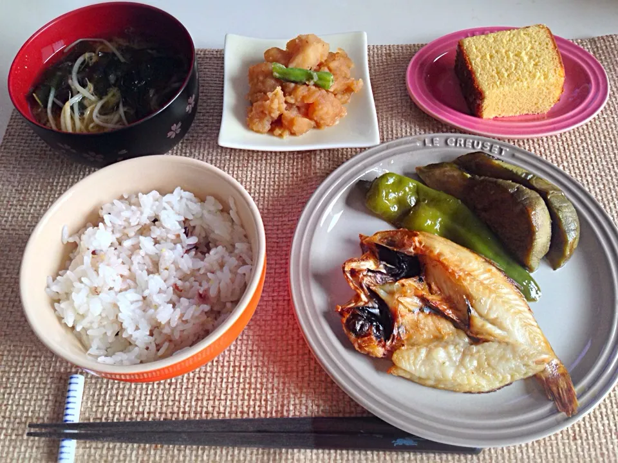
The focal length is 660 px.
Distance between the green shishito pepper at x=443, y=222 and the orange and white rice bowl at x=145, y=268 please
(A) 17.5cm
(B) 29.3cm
A
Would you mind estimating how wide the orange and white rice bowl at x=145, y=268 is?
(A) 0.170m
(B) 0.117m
B
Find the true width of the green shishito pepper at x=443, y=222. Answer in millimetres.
25mm.
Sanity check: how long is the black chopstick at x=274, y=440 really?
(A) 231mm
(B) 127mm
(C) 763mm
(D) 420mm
A
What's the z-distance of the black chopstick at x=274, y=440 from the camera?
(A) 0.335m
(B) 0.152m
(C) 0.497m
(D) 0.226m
A
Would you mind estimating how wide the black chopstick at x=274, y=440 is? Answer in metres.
0.007m.
